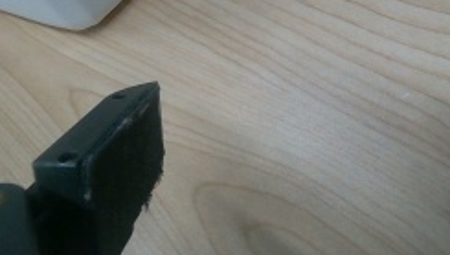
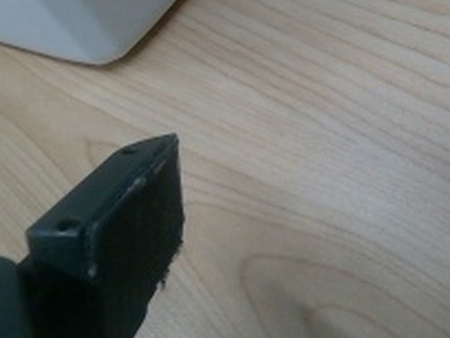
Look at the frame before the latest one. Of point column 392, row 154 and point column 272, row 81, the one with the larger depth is point column 272, row 81.
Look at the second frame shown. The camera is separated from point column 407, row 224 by 4.5 inches.
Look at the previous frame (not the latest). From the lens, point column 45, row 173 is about 2.7 inches away.
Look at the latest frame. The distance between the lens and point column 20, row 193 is 6.7 inches.
